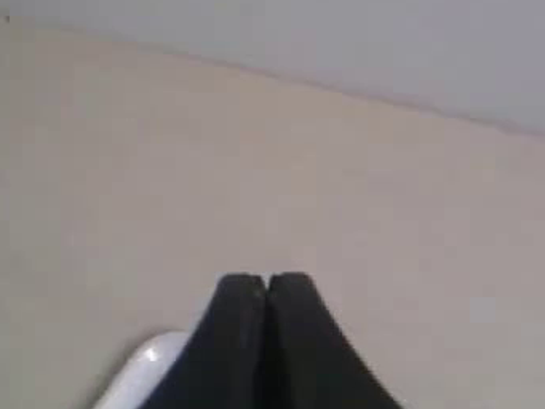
depth order the point at <405, 366> vs the point at <334, 374> - farther = point at <405, 366>
depth reading for the point at <242, 357> (cm) = 9.3
camera depth of the point at <497, 347> (cm) = 50.6
distance camera to the point at <346, 95> (cm) = 70.5
